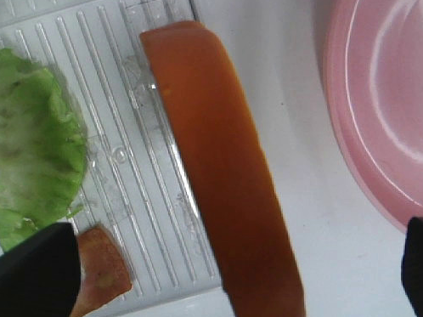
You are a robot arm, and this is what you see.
I need to move sideways to line up with the green lettuce leaf near (21,167), and the move is 11.1 cm to the left.
Along the gripper's pointing direction, the green lettuce leaf near (21,167) lies ahead of the fingertips by 9.9 cm.
